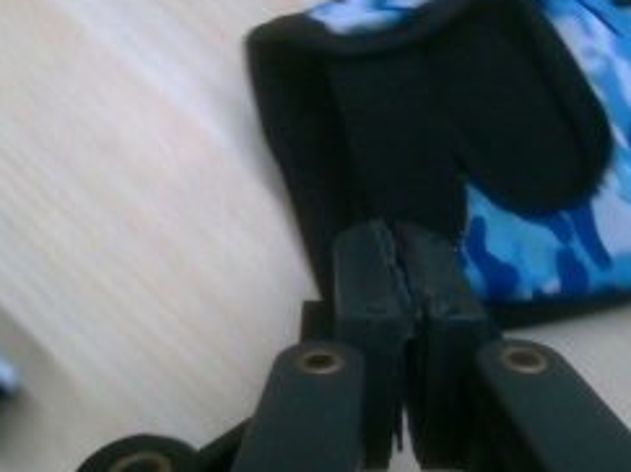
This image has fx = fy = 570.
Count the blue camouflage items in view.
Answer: One
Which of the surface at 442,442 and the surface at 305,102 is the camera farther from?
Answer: surface at 305,102
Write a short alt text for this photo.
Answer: Gripper over blue camouflage fabric item
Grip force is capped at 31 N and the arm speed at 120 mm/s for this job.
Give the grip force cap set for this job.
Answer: 31 N
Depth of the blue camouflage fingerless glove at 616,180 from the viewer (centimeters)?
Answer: 11.2
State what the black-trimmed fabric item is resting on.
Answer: The fabric item is resting on a pale wood-grain surface.
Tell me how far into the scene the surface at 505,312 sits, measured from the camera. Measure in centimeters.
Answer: 10.6
